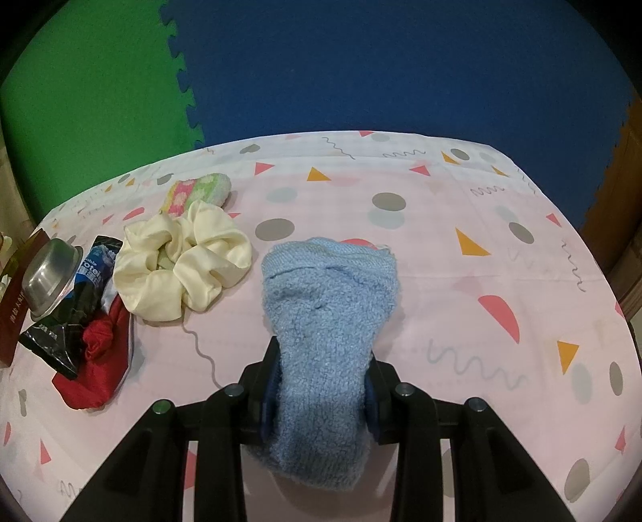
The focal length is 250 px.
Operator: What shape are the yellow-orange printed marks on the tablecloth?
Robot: triangles
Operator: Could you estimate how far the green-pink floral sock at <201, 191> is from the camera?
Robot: 19.8 cm
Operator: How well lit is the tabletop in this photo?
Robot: The tabletop is brightly and fairly evenly lit.
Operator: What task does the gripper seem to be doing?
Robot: picking up a sock
